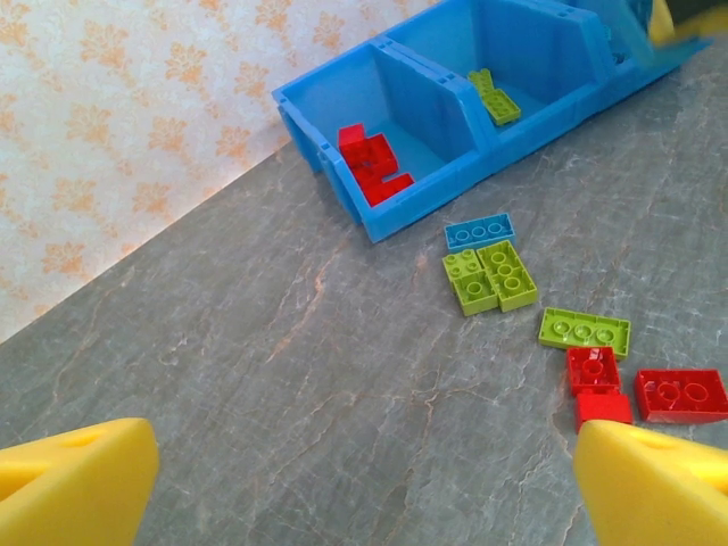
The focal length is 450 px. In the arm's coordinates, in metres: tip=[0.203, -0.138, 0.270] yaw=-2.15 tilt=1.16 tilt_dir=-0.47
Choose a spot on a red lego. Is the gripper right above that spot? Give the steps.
Red lego: pixel (678, 397)
Where the gripper would land: below the picture
Offset right in the picture: about 0.154 m
Offset up in the picture: about 0.095 m
Picture right, in the arm's axes = (cos(yaw), sin(yaw)) = (cos(-2.15), sin(-2.15)) = (-0.547, -0.837)
Picture up, in the arm's axes = (-sin(yaw), cos(yaw)) = (0.837, -0.547)
Move = offset right * picture right + offset up * picture up = 0.154 * (-0.547, -0.837) + 0.095 * (0.837, -0.547) = (-0.005, -0.181) m
Goal = tip + move = (0.203, -0.138) + (-0.005, -0.181) = (0.198, -0.319) m
Length of the move = sqrt((-0.005)^2 + (-0.181)^2) = 0.181 m
Lined up (within 0.02 m)? 0.181 >= 0.02, so no
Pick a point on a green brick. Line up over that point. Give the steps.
Green brick: pixel (564, 329)
Where the gripper would land: below the picture
Offset right in the picture: about 0.102 m
Offset up in the picture: about 0.168 m
Picture right, in the arm's axes = (cos(yaw), sin(yaw)) = (cos(-2.15), sin(-2.15)) = (-0.547, -0.837)
Picture up, in the arm's axes = (-sin(yaw), cos(yaw)) = (0.837, -0.547)
Move = offset right * picture right + offset up * picture up = 0.102 * (-0.547, -0.837) + 0.168 * (0.837, -0.547) = (0.085, -0.177) m
Goal = tip + move = (0.203, -0.138) + (0.085, -0.177) = (0.288, -0.315) m
Length of the move = sqrt(0.085^2 + (-0.177)^2) = 0.196 m
Lined up before moving (within 0.02 m)? 0.196 >= 0.02, so no
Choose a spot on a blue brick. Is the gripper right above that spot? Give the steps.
Blue brick: pixel (476, 233)
Where the gripper would land: below the picture
Offset right in the picture: about 0.049 m
Offset up in the picture: about 0.283 m
Picture right, in the arm's axes = (cos(yaw), sin(yaw)) = (cos(-2.15), sin(-2.15)) = (-0.547, -0.837)
Picture up, in the arm's axes = (-sin(yaw), cos(yaw)) = (0.837, -0.547)
Move = offset right * picture right + offset up * picture up = 0.049 * (-0.547, -0.837) + 0.283 * (0.837, -0.547) = (0.210, -0.196) m
Goal = tip + move = (0.203, -0.138) + (0.210, -0.196) = (0.413, -0.334) m
Length of the move = sqrt(0.210^2 + (-0.196)^2) = 0.287 m
Lined up (within 0.02 m)? 0.287 >= 0.02, so no
